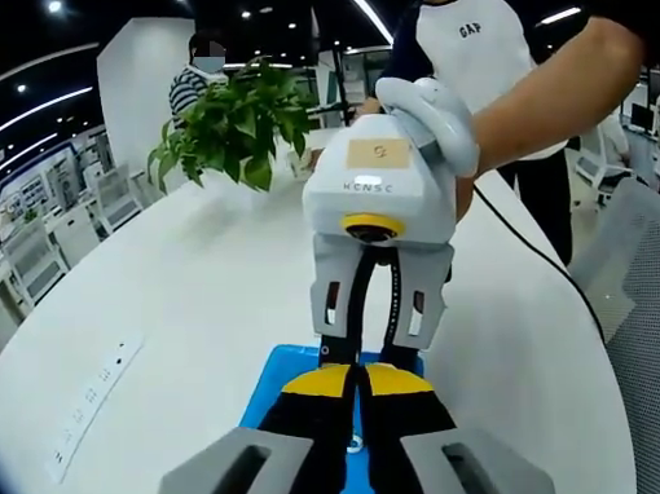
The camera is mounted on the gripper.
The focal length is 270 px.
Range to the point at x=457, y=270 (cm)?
33.1 cm
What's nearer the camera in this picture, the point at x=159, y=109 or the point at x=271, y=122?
the point at x=271, y=122
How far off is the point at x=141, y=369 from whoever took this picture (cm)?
26.2 cm
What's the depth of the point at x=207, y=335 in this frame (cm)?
30.7 cm
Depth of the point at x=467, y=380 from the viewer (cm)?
20.2 cm
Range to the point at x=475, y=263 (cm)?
33.6 cm
